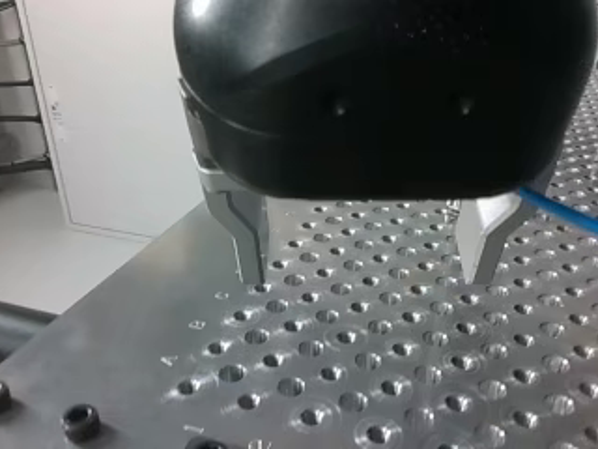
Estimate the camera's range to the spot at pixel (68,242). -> 1.643 m
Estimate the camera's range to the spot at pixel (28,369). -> 0.184 m
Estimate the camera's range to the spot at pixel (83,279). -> 1.467 m
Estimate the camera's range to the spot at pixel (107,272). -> 1.507 m
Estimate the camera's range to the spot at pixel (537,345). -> 0.196 m
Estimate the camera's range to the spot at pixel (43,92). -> 1.542 m
